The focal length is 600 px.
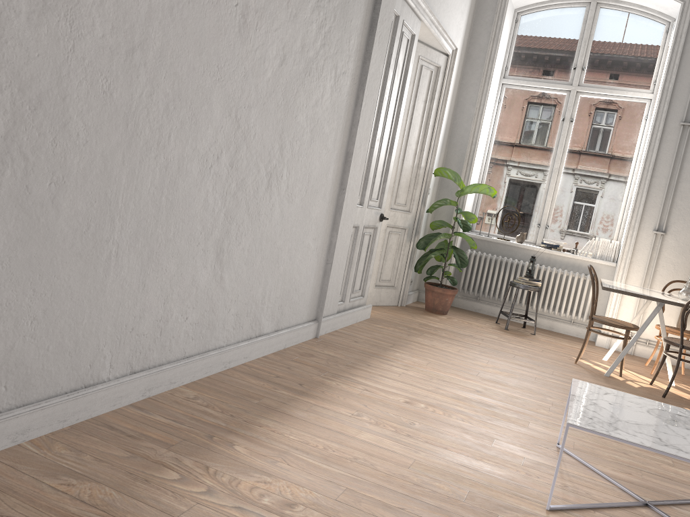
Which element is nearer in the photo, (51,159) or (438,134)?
(51,159)

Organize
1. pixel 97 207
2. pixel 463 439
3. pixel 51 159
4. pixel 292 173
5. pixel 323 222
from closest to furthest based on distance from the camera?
pixel 51 159
pixel 97 207
pixel 463 439
pixel 292 173
pixel 323 222

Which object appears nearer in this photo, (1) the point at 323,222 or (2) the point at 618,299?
(1) the point at 323,222

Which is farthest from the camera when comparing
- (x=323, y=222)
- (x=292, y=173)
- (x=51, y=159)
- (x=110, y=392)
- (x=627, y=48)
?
(x=627, y=48)

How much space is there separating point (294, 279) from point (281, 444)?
1657 mm

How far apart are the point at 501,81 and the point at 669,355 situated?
13.0ft

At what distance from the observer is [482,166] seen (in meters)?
7.55

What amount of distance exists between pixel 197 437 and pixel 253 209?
4.59 feet

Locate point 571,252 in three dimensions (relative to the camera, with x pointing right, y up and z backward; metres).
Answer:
(2.70, 0.13, -7.12)

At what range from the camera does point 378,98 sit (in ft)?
16.3

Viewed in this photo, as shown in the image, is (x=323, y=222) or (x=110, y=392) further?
(x=323, y=222)

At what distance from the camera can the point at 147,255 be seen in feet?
8.96

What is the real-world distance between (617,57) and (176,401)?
6.46 metres

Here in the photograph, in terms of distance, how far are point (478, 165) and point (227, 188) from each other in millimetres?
4849

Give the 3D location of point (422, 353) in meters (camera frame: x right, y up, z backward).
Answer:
(0.62, -0.73, -4.84)

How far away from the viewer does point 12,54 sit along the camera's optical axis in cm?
193

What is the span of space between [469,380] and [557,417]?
0.69 meters

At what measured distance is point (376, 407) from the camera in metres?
3.38

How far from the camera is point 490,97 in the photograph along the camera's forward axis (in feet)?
23.4

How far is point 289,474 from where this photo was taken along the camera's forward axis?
2413 mm

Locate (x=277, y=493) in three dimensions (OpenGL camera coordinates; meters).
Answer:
(-0.26, -0.87, -2.26)

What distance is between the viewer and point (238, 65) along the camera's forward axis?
304cm

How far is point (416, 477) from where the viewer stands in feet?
8.54
